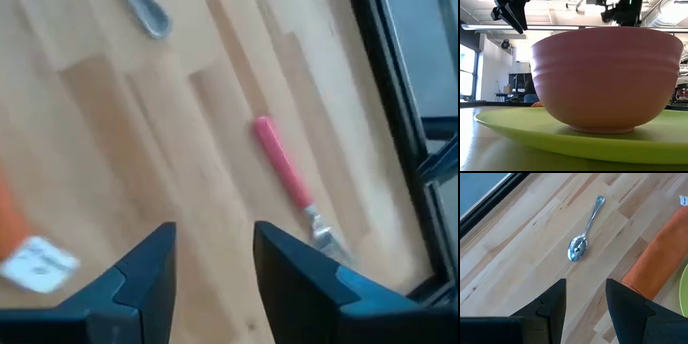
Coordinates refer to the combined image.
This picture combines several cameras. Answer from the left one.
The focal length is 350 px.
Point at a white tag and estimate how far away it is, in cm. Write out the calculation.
Position in the image: (35, 264)
Edge pixels: (25, 288), (51, 243)
Size in the image = sqrt((51 - 25)^2 + (288 - 243)^2) = 52 px
Physical size: about 4.0 cm
Distance from the camera = focal length * physical size / size in the image = 350 * 4.0 / 52 = 26.9 cm
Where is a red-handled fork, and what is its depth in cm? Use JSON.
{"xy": [287, 175], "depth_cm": 33.8}
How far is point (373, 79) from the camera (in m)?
0.358
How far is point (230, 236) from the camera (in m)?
0.327
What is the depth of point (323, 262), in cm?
7.7
